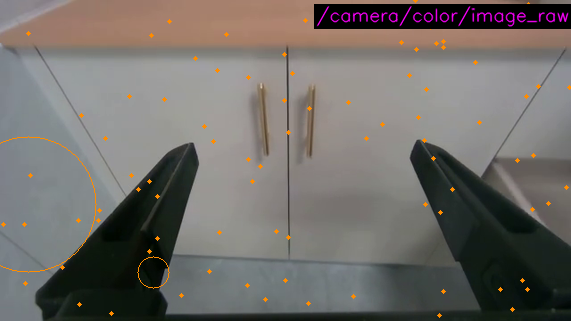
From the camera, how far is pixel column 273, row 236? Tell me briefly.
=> About 760 mm from the camera.
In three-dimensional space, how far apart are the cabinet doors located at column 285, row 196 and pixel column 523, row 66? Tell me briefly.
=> roughly 463 mm
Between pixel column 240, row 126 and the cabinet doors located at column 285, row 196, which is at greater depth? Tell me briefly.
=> The cabinet doors located at column 285, row 196 is deeper.
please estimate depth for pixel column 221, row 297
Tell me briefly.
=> The depth is 869 mm.
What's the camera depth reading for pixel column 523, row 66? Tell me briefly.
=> 407 mm, roughly.
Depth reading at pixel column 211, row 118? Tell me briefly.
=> 507 mm, roughly.
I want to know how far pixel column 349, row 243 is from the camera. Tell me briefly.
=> About 765 mm.
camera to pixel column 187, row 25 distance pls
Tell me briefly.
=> Close to 426 mm.
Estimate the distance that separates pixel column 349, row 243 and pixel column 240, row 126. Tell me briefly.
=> approx 448 mm
